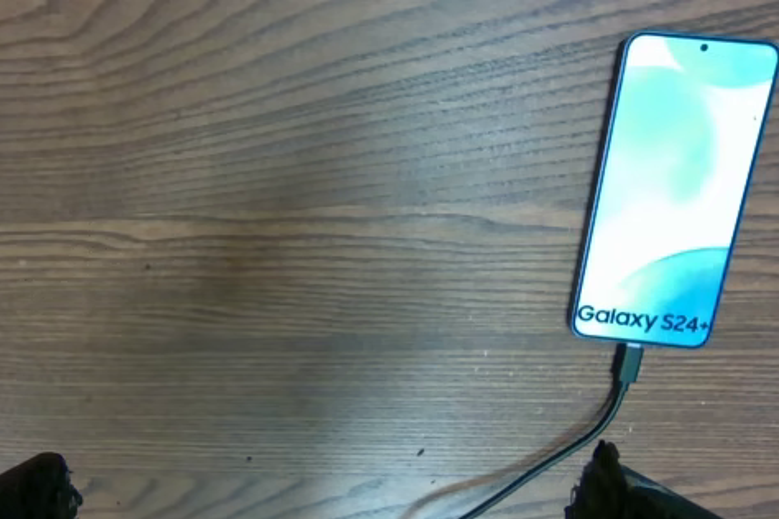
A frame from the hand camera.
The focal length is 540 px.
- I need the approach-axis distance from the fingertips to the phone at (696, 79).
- Roughly 214 mm ahead of the tips.
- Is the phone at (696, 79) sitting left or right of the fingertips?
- Easy: right.
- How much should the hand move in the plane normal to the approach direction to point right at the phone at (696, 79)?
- It's 181 mm to the right and 53 mm up in the gripper's frame.
